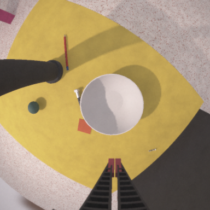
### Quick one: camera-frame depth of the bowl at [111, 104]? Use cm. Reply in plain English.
The distance from the camera to the bowl at [111, 104] is 40.4 centimeters.

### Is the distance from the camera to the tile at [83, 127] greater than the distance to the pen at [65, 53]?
yes

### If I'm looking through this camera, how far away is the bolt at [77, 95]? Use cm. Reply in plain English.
The bolt at [77, 95] has a depth from the camera of 39.3 centimeters.

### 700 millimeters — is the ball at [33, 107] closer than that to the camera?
yes

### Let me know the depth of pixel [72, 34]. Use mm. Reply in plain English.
Pixel [72, 34] lies at roughly 349 millimeters from the camera.

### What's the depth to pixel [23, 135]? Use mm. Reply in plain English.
The camera sees pixel [23, 135] at a depth of 492 millimeters.

